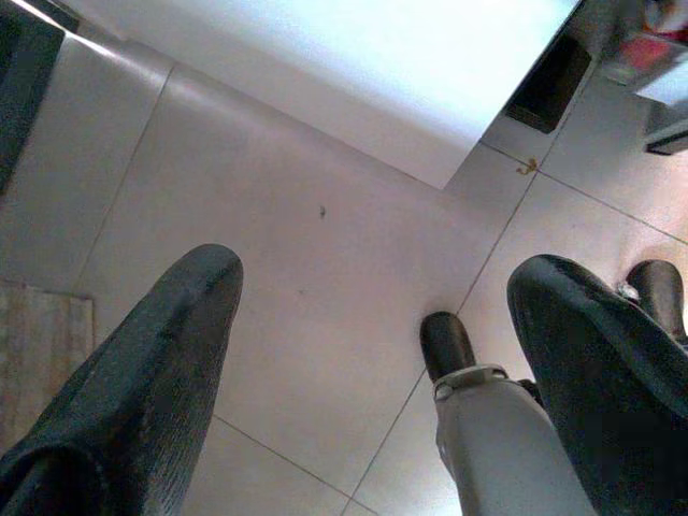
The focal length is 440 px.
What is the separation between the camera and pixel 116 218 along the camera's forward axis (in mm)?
709

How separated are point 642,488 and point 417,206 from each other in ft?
1.90

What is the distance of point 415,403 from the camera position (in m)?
0.64

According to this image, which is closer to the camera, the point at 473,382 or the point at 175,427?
the point at 175,427

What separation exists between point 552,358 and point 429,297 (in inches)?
21.79

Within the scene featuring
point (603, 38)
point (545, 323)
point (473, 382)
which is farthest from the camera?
point (603, 38)

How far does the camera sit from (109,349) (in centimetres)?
6.4

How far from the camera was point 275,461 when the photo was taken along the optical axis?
2.199 ft

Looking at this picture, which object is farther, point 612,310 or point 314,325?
point 314,325

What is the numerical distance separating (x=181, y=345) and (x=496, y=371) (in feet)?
1.11

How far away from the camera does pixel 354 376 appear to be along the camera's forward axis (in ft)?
2.13

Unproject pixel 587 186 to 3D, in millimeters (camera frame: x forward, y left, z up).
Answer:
(601, -332, 98)

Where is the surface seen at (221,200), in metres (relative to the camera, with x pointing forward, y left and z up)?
(0.677, 0.193, 0.088)

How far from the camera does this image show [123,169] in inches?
27.87

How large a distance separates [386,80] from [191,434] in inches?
12.02

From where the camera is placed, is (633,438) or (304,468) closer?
(633,438)

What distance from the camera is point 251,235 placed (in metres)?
0.67

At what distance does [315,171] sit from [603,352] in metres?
0.60

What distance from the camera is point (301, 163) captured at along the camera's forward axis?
0.65 meters

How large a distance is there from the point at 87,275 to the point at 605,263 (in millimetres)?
790

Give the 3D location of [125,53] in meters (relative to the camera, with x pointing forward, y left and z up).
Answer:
(0.703, 0.358, 0.330)

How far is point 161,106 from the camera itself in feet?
2.28

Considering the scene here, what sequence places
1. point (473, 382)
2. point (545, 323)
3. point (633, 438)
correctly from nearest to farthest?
point (633, 438), point (545, 323), point (473, 382)
